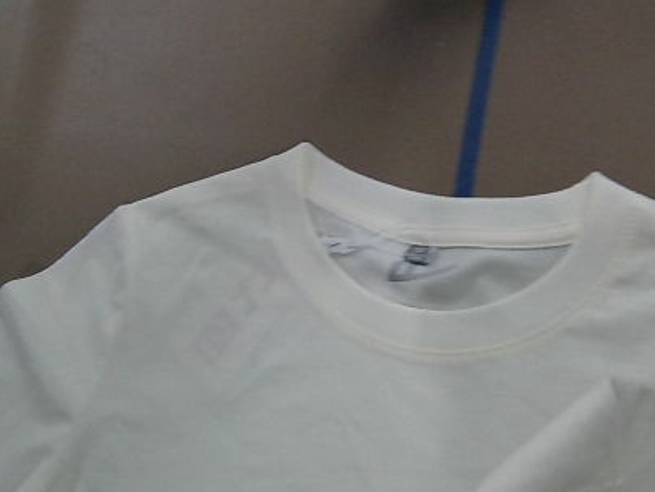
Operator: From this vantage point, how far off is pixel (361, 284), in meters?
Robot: 0.411 m
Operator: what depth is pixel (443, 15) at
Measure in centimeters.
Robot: 42.2 cm
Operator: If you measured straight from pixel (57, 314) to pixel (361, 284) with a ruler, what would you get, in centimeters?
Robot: 21.2 cm
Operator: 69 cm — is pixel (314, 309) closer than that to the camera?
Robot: yep
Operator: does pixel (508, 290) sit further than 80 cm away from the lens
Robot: nope
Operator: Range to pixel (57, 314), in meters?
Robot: 0.492 m
